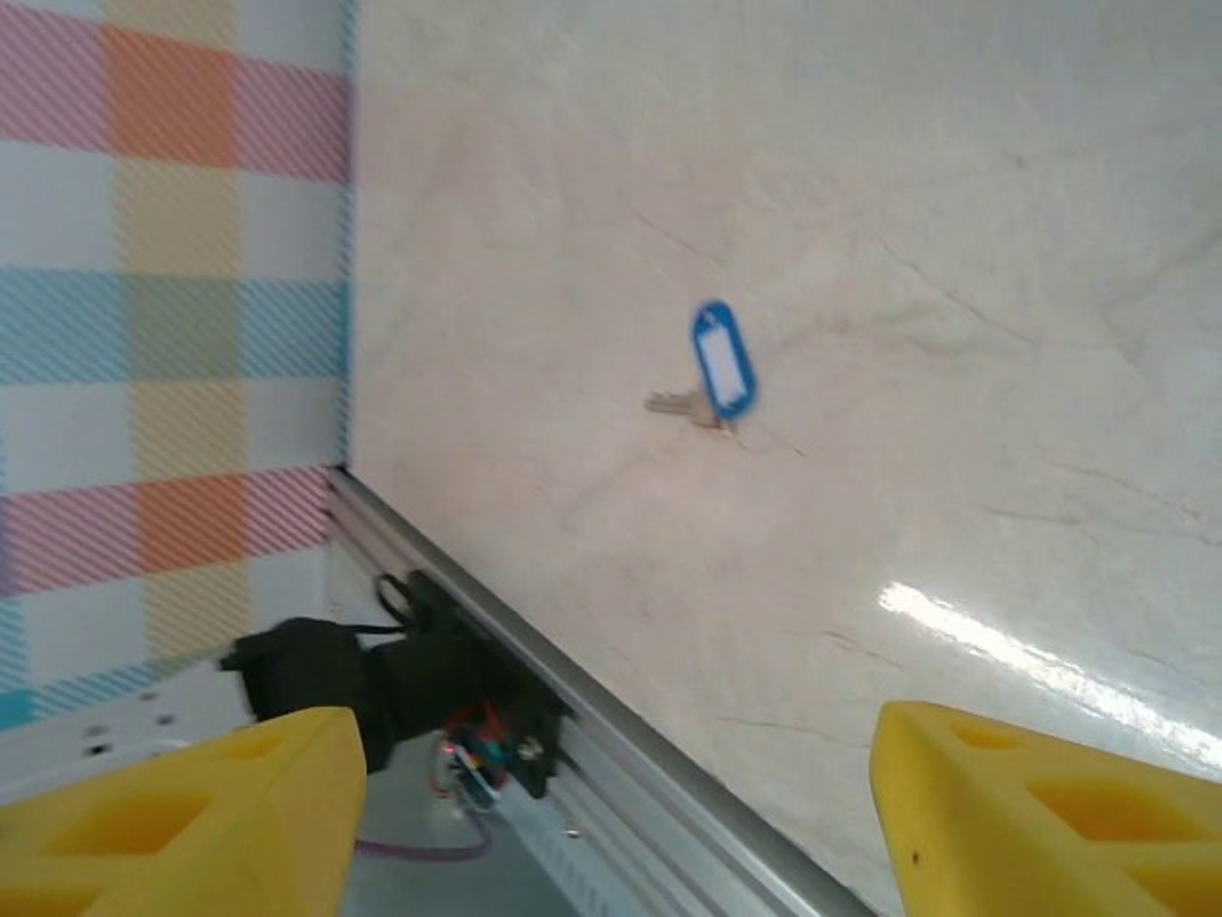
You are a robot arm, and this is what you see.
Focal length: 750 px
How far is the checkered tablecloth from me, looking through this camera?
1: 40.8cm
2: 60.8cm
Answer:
2: 60.8cm
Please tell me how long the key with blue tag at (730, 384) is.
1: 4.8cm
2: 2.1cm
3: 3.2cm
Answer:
1: 4.8cm
